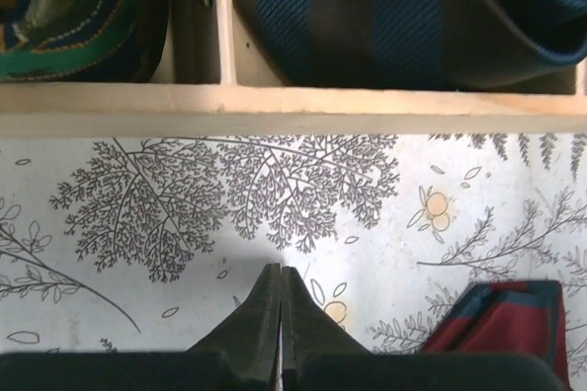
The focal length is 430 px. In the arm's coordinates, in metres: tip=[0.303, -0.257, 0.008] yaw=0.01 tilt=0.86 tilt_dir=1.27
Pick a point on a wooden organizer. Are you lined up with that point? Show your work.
Wooden organizer: pixel (218, 93)
Where the gripper would land if lowered vertically: (279, 271)
Error right in the picture ≈ -0.030 m
Error up in the picture ≈ 0.050 m
Picture right, in the arm's axes = (cos(yaw), sin(yaw)) = (cos(0.01), sin(0.01)) = (1.000, 0.010)
Picture up, in the arm's axes = (-sin(yaw), cos(yaw)) = (-0.010, 1.000)
Move = error right * picture right + error up * picture up = -0.030 * (1.000, 0.010) + 0.050 * (-0.010, 1.000) = (-0.030, 0.050) m
Target = tip + move = (0.303, -0.257) + (-0.030, 0.050) = (0.273, -0.207) m
Distance to move = sqrt((-0.030)^2 + 0.050^2) = 0.058 m
Lined up (within 0.02 m)? 0.058 >= 0.02, so no
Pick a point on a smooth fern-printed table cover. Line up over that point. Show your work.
Smooth fern-printed table cover: pixel (61, 245)
Where the gripper would land if lowered vertically: (279, 271)
Error right in the picture ≈ -0.070 m
Error up in the picture ≈ 0.013 m
Picture right, in the arm's axes = (cos(yaw), sin(yaw)) = (cos(0.01), sin(0.01)) = (1.000, 0.010)
Picture up, in the arm's axes = (-sin(yaw), cos(yaw)) = (-0.010, 1.000)
Move = error right * picture right + error up * picture up = -0.070 * (1.000, 0.010) + 0.013 * (-0.010, 1.000) = (-0.070, 0.012) m
Target = tip + move = (0.303, -0.257) + (-0.070, 0.012) = (0.233, -0.245) m
Distance to move = sqrt((-0.070)^2 + 0.012^2) = 0.071 m
Lined up to begin with (within 0.02 m)? 0.071 >= 0.02, so no
